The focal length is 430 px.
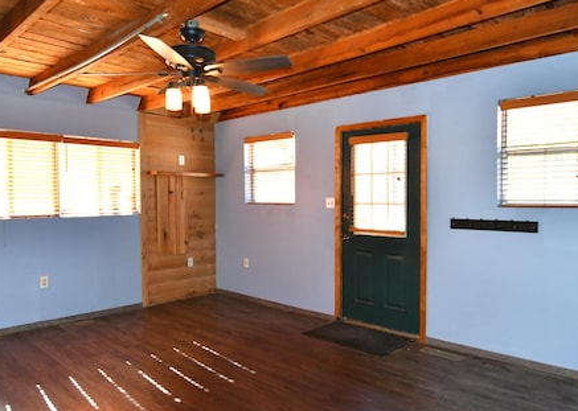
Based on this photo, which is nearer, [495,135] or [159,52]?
[159,52]

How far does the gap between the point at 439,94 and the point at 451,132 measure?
15.0 inches

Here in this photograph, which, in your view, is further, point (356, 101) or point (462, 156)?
point (356, 101)

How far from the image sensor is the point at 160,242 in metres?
5.61

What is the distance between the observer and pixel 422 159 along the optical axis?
3995 mm

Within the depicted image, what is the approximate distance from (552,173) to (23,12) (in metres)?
3.84

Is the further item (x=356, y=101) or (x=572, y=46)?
(x=356, y=101)

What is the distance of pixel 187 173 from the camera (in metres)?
5.72

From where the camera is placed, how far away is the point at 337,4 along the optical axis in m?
2.46

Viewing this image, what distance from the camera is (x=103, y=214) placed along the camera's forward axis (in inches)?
202

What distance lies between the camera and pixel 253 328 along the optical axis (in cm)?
457

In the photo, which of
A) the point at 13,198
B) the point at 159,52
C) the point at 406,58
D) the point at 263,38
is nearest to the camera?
the point at 159,52

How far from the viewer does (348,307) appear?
4664 millimetres

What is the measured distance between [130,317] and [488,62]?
14.9 feet

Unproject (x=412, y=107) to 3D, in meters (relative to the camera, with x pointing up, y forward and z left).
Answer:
(0.95, 4.09, -1.20)

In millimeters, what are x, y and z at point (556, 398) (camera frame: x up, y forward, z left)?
(-1324, 2837, -1834)

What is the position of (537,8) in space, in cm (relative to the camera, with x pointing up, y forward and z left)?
(131, 276, -165)

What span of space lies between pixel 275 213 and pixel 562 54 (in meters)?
3.42

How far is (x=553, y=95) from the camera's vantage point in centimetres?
319

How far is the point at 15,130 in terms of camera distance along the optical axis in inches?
178

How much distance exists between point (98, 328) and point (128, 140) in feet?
7.29

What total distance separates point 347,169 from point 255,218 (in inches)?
62.5

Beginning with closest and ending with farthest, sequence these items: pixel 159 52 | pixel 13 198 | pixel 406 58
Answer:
1. pixel 159 52
2. pixel 406 58
3. pixel 13 198
